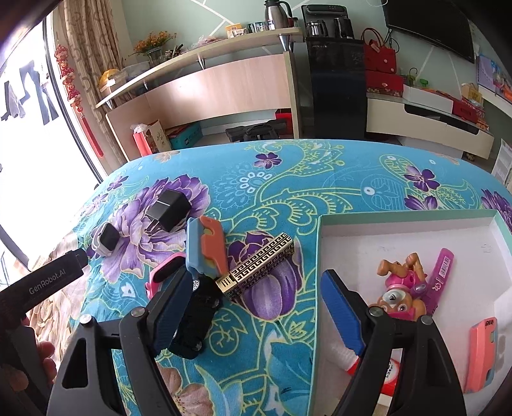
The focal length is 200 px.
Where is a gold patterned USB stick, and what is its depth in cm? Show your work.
Location: (272, 253)
Opposite edges: (222, 292), (292, 240)
Size in pixels = sqrt((292 - 222)^2 + (292 - 240)^2) = 87 px
Physical size: about 7.7 cm
Distance = focal length * physical size / size in pixels = 200 * 7.7 / 87 = 17.7 cm
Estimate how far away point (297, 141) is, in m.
0.321
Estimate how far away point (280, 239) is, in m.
0.179
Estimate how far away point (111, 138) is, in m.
1.074
